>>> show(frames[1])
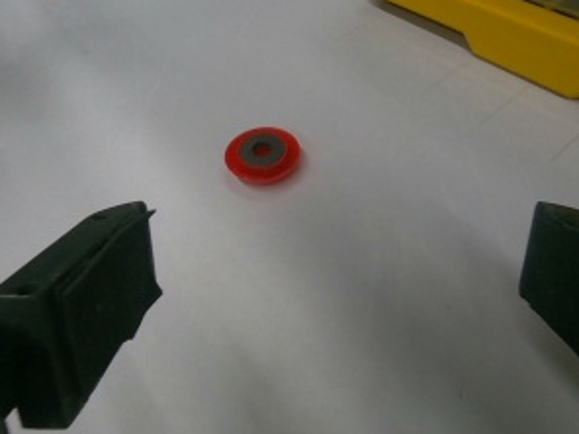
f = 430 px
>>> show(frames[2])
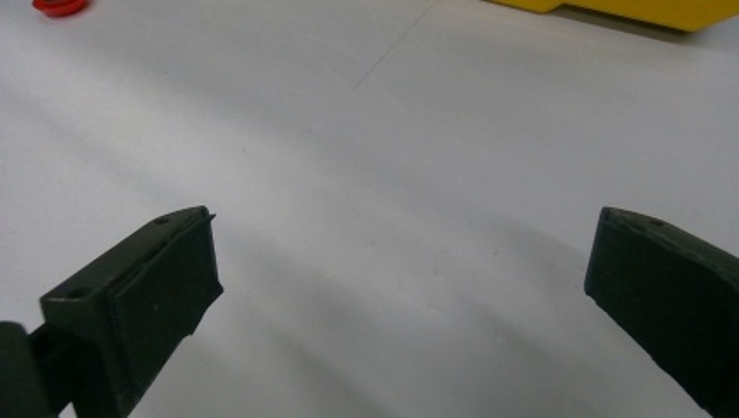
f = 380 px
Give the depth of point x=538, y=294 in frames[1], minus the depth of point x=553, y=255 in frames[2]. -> -1.4 inches
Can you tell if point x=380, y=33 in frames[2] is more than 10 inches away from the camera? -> nope
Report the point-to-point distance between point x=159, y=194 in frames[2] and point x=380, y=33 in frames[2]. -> 5.3 inches
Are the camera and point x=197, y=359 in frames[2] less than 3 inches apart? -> nope
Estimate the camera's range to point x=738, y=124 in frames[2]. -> 6.1 inches
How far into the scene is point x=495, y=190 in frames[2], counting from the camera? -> 5.6 inches
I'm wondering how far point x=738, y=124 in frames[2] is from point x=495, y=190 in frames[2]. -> 4.2 inches
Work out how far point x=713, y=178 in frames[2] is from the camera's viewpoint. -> 5.5 inches
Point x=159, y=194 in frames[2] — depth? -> 5.8 inches
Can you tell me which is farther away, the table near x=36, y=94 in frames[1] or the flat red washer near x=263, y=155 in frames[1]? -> the table
